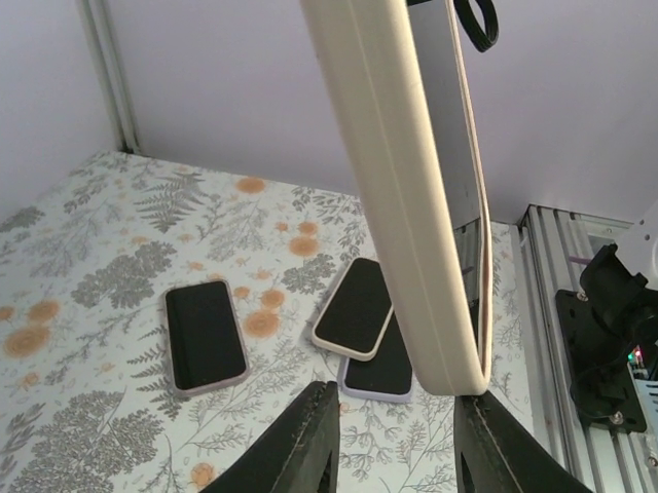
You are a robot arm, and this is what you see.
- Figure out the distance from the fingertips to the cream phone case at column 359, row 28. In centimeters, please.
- It's 7.4 centimeters.
